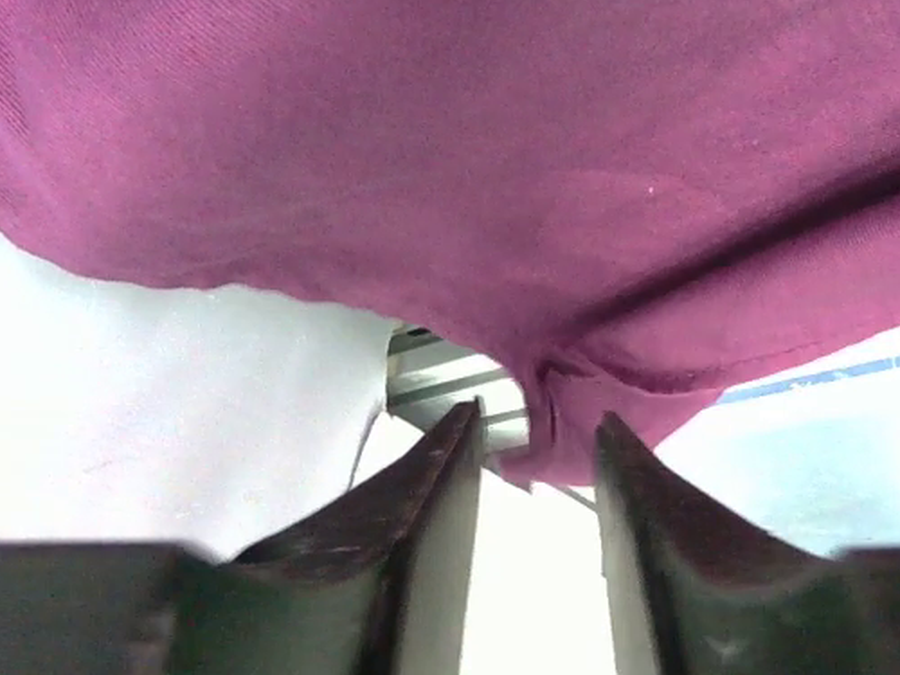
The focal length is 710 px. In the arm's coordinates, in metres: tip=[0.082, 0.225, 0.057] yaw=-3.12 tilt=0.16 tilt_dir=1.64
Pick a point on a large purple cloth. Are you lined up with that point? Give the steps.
Large purple cloth: at (656, 144)
Going straight down, the gripper lands at: (537, 295)
Error right in the image ≈ 0.022 m
Error up in the image ≈ 0.046 m
Image right, in the arm's axes = (cos(yaw), sin(yaw)) = (cos(-3.12), sin(-3.12)) = (-1.000, -0.022)
Image up, in the arm's axes = (-sin(yaw), cos(yaw)) = (0.022, -1.000)
Move = error right × image right + error up × image up = 0.022 × (-1.000, -0.022) + 0.046 × (0.022, -1.000) = (-0.021, -0.046) m
Goal = tip + move = (0.082, 0.225) + (-0.021, -0.046) = (0.061, 0.179) m
Distance to move = √((-0.021)² + (-0.046)²) = 0.051 m
Lined up (within 0.02 m)? 0.051 ≥ 0.02, so no
